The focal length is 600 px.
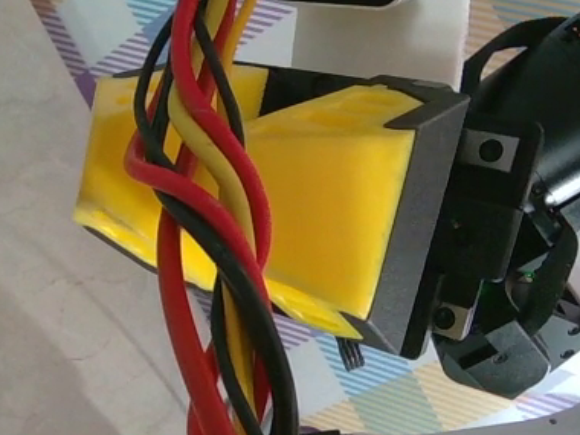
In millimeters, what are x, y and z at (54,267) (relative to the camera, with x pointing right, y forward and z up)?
(-196, 484, -42)

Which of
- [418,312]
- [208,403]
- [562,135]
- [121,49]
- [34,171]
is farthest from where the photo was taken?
[121,49]

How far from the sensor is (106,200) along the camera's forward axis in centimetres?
10.8

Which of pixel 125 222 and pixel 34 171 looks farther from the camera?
pixel 34 171

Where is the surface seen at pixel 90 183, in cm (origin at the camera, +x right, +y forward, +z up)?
(-3.6, 10.8, 0.6)

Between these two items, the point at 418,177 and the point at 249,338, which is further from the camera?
the point at 418,177

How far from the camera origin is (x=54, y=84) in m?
0.64

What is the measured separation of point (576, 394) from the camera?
0.32 metres

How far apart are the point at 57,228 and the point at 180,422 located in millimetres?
208

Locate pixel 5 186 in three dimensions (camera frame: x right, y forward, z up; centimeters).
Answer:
(-23.3, 47.9, 2.5)

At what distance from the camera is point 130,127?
0.11 metres

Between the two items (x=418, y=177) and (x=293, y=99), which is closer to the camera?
(x=418, y=177)

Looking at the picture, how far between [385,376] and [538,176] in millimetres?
566

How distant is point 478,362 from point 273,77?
0.501 ft

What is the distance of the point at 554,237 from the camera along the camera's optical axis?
237 mm

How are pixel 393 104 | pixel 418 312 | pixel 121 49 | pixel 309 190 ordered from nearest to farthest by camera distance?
pixel 309 190 < pixel 393 104 < pixel 418 312 < pixel 121 49

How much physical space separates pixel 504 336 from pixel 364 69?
0.414ft

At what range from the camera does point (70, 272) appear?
0.50m

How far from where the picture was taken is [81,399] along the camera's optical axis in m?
0.43

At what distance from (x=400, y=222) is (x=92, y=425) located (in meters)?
0.39

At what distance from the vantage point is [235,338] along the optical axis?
7.2 centimetres

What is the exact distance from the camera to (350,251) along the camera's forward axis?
10.2cm

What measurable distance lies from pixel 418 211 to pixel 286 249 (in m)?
0.03
